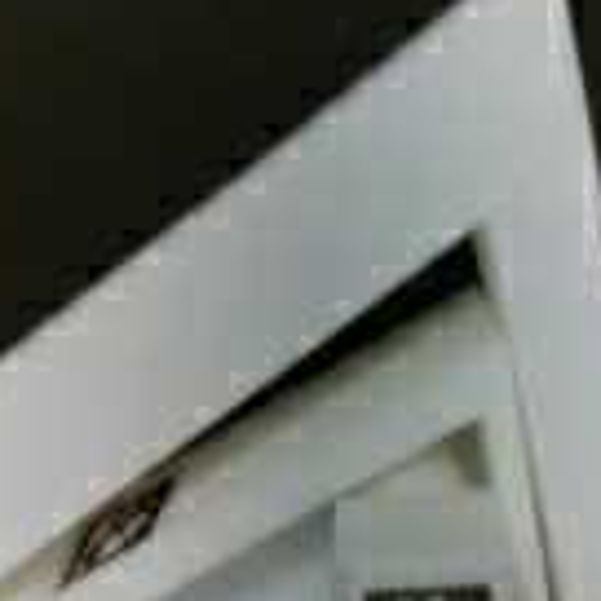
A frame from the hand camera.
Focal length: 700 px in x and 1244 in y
- pixel (223, 452) vs pixel (377, 205) nearer: Pixel (377, 205)
- camera depth of pixel (315, 152): 12.4 centimetres
- camera range gap pixel (223, 86) over pixel (232, 307): 2.3 centimetres
- pixel (377, 205) to pixel (315, 152) straight line: 1.2 centimetres
- viewer distance to pixel (320, 19): 14.8 centimetres
- depth reading for pixel (152, 399): 13.1 centimetres
- spatial distance pixel (223, 86) to pixel (320, 19): 2.2 centimetres
